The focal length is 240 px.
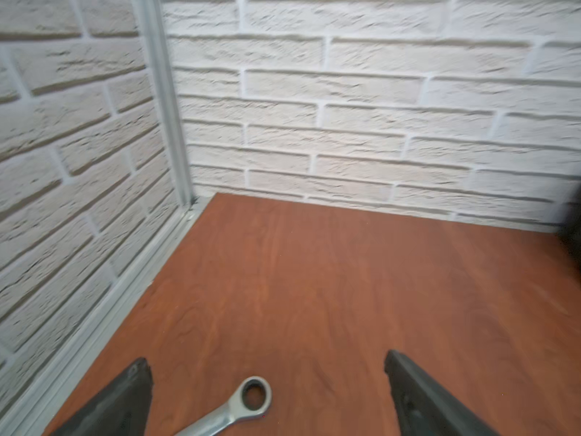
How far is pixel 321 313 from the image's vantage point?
359 millimetres

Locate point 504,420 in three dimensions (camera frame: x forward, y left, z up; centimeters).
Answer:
(27.4, -22.8, -20.3)

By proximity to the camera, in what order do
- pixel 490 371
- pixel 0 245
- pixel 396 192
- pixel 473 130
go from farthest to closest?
pixel 396 192
pixel 473 130
pixel 490 371
pixel 0 245

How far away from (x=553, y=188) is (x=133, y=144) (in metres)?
0.782

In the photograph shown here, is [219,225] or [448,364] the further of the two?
[219,225]

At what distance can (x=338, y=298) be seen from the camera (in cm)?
38.2

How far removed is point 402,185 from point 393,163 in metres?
0.054

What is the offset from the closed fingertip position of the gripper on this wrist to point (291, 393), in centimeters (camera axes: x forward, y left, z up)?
(18.1, -0.7, -13.4)

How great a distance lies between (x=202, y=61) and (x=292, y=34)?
0.179m

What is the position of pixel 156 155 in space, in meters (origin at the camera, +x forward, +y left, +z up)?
(0.448, 0.255, 0.110)

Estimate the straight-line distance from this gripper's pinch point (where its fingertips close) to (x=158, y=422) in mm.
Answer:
244

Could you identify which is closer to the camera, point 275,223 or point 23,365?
point 23,365

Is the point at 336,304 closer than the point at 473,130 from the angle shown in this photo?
Yes

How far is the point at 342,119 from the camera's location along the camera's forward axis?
20.11 inches

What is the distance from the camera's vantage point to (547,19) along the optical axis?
398 millimetres

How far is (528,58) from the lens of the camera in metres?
0.424

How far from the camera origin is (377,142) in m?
0.524

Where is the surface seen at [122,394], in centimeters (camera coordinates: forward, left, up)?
(6.9, 5.1, -5.0)

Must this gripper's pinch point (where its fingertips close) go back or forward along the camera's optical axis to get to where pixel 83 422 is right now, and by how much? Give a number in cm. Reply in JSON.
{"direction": "back", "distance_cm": 3.6}

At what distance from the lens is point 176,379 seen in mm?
273

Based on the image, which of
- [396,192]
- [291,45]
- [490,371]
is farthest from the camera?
[396,192]

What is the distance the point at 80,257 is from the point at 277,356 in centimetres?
29.2

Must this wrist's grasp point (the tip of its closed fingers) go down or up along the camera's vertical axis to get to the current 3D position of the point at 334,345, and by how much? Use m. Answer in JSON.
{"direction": "down", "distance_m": 0.104}

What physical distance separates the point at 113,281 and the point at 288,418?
1.051 feet

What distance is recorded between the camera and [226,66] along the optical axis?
471 millimetres

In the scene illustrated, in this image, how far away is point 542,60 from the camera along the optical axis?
0.424m

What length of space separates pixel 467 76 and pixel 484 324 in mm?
377
